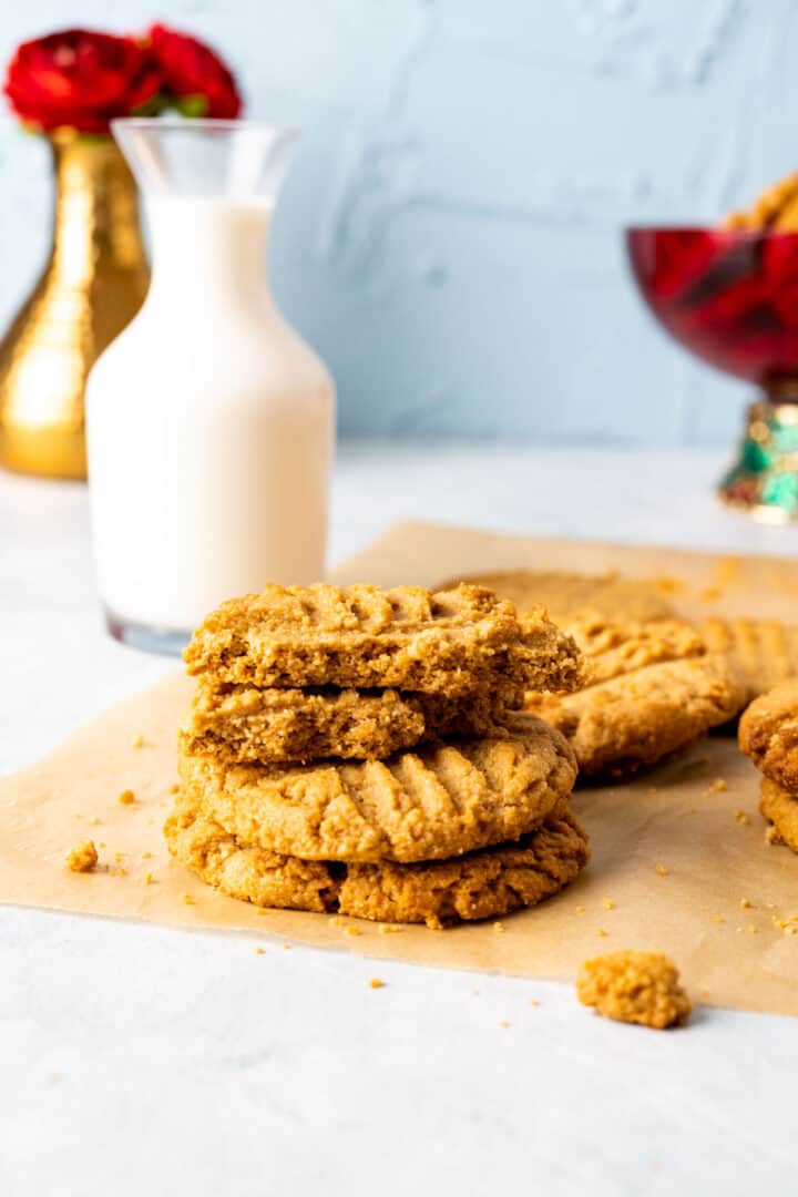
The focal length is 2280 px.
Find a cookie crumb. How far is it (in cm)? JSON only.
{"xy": [634, 989], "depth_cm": 37.8}
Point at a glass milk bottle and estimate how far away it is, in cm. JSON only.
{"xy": [205, 397], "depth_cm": 54.3}
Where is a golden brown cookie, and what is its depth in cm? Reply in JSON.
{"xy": [382, 880], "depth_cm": 41.0}
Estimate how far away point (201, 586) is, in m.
0.556
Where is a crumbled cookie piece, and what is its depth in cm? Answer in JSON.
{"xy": [381, 641], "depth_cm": 41.7}
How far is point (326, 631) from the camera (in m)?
0.421
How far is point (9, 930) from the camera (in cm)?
40.3
